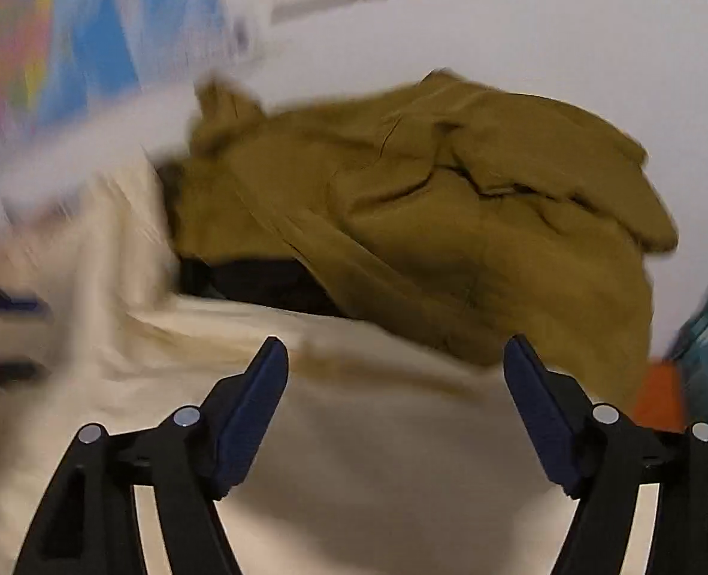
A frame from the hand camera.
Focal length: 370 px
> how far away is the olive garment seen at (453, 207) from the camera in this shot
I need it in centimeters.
Estimated at 22.8cm.
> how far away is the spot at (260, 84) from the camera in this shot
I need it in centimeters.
Estimated at 35.1cm.
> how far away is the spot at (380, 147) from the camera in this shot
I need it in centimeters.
Estimated at 24.5cm.
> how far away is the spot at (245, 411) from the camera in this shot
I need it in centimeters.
Estimated at 8.7cm.
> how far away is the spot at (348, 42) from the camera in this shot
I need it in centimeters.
Estimated at 30.8cm.
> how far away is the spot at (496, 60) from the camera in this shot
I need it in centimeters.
Estimated at 28.9cm.
